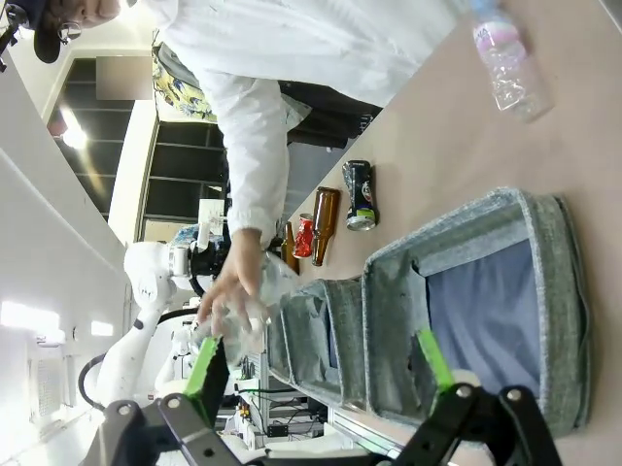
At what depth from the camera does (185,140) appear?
552.1 centimetres

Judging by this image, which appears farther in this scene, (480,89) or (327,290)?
(327,290)

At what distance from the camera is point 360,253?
70.1 cm

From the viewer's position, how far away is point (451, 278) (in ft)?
1.376

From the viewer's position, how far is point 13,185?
183.3 centimetres

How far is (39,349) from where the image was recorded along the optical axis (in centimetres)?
217.0

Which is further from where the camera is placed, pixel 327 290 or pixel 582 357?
pixel 327 290

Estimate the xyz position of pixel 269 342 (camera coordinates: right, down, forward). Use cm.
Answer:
(-13.8, 33.6, 111.1)

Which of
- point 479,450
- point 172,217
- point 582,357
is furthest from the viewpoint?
point 172,217

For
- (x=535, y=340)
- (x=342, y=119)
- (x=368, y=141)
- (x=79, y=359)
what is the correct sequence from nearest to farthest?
(x=535, y=340), (x=368, y=141), (x=342, y=119), (x=79, y=359)

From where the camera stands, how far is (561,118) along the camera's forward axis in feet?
0.876

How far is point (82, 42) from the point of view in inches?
152.06

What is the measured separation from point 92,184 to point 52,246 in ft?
7.930

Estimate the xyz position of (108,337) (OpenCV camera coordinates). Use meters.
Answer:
(-2.734, 1.311, 4.044)

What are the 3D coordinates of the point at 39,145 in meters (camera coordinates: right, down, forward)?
(-2.147, -0.747, 2.100)

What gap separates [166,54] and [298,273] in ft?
3.256

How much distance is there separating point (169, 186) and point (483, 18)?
5.668m

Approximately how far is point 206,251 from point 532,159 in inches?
29.03

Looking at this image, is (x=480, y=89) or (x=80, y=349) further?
(x=80, y=349)

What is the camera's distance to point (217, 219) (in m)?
5.095

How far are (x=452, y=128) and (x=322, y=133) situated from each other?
3.442 feet

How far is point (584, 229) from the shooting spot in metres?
0.247

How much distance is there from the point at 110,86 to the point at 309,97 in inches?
181.48
